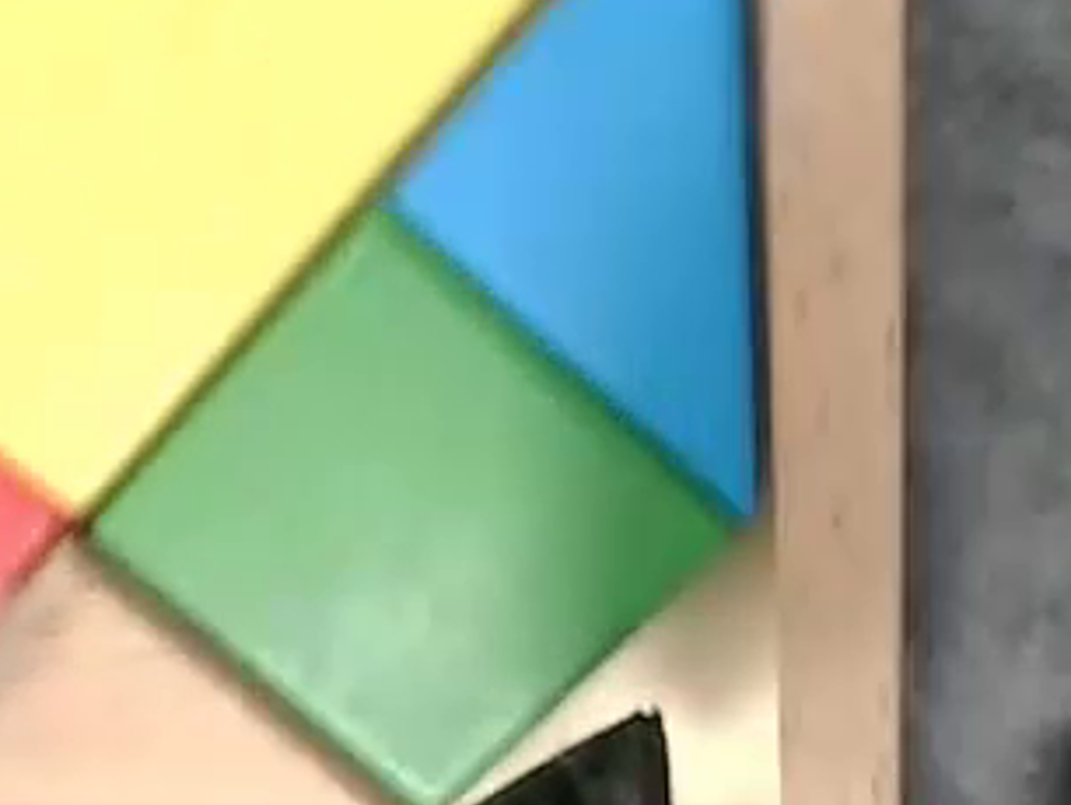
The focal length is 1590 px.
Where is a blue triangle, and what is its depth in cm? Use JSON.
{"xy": [614, 169], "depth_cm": 12.1}
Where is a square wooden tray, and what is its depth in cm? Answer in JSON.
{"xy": [845, 376], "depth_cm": 12.3}
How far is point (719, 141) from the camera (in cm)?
12.0
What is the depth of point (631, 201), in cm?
12.2
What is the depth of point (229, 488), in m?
0.13
